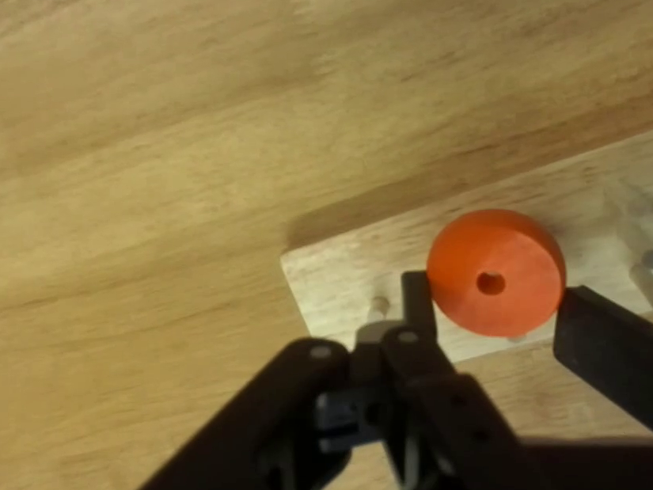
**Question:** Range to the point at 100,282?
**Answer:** 23.1 cm

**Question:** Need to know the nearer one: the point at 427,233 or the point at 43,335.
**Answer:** The point at 427,233

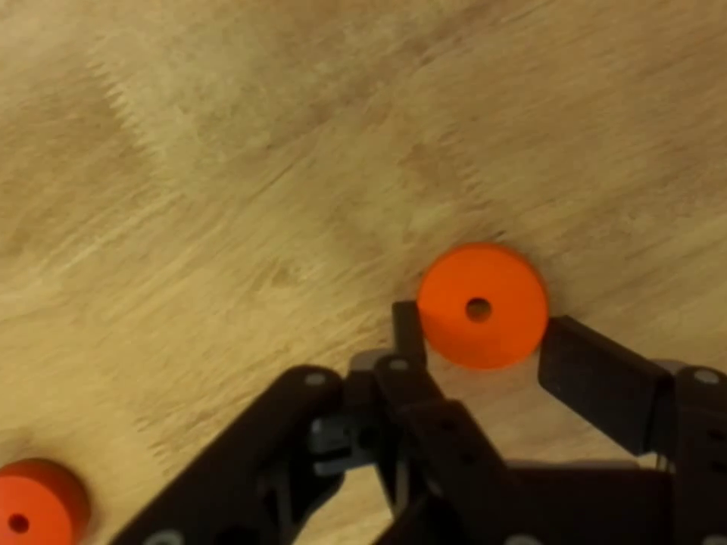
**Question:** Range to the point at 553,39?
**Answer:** 15.1 cm

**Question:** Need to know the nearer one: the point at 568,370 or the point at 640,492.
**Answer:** The point at 640,492

